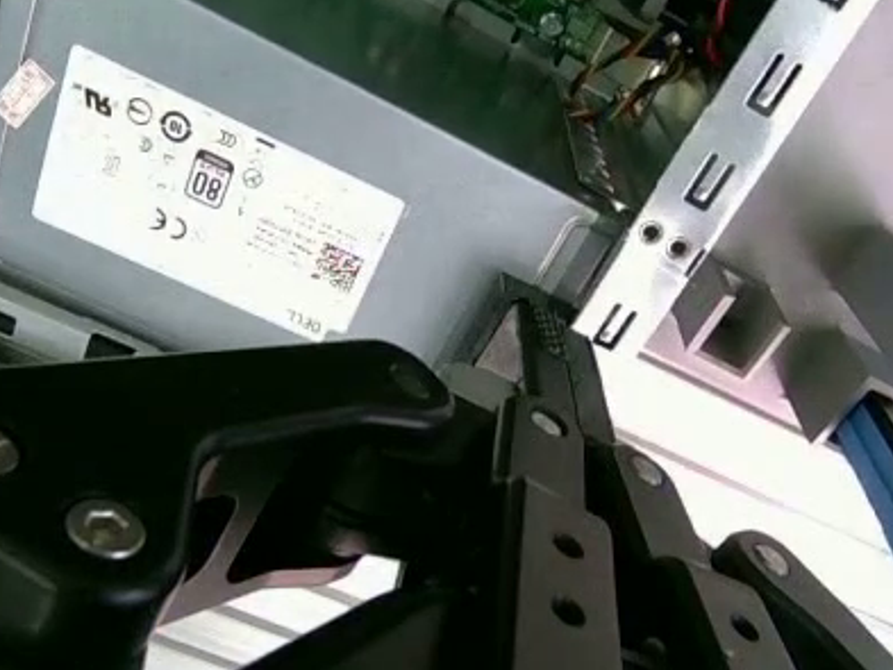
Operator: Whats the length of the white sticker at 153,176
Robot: 7.7 centimeters
